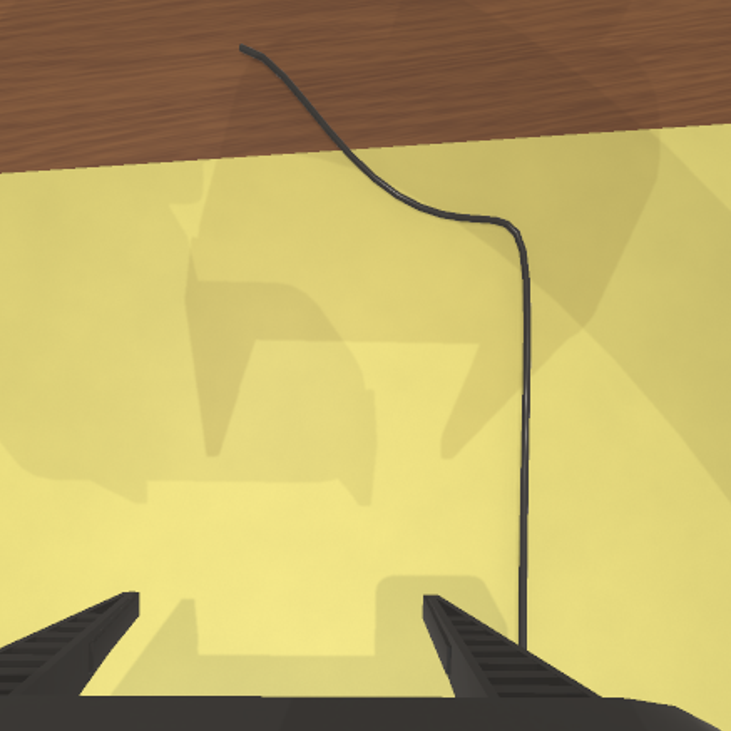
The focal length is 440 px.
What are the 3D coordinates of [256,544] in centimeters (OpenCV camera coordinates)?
(-4.4, 7.2, 16.7)

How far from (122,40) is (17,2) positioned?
2.21 inches

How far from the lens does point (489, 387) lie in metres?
0.19

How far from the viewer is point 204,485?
17.0cm

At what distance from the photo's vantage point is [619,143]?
22.9 cm

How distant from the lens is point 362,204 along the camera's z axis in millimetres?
208

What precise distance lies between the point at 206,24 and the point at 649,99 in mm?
222

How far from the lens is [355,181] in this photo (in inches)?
8.28

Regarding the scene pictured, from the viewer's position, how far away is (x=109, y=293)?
185mm

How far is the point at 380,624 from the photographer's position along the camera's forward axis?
164 millimetres

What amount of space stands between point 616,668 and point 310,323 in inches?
7.31

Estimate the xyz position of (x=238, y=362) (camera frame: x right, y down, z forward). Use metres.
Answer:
(-0.055, -0.001, 0.184)

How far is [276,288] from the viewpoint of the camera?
19.4 cm

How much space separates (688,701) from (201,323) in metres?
0.25

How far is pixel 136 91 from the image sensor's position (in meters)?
0.21

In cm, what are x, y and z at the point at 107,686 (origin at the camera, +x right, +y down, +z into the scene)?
(-9.8, 12.1, 14.8)
